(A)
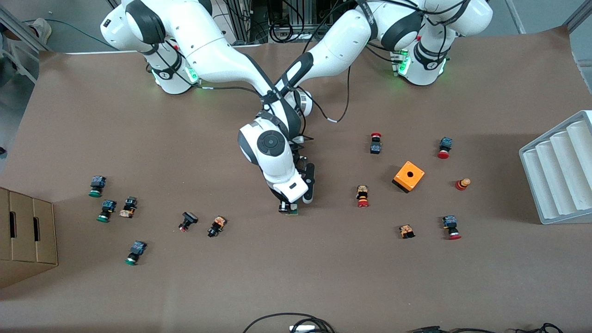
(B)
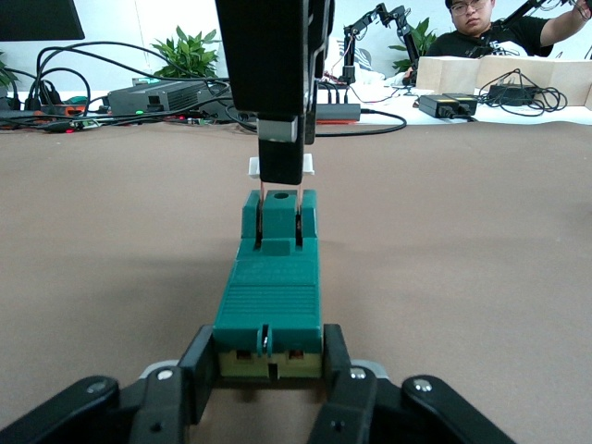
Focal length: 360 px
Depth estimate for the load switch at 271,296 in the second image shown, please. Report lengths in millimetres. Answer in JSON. {"answer_mm": 155}
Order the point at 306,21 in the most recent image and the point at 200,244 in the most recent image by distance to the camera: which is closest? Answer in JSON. {"answer": "point at 306,21 in the most recent image"}
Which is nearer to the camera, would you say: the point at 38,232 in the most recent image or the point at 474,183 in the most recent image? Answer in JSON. {"answer": "point at 38,232 in the most recent image"}
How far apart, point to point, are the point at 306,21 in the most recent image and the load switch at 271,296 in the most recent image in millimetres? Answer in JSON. {"answer_mm": 109}
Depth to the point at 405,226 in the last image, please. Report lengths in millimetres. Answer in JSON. {"answer_mm": 275}
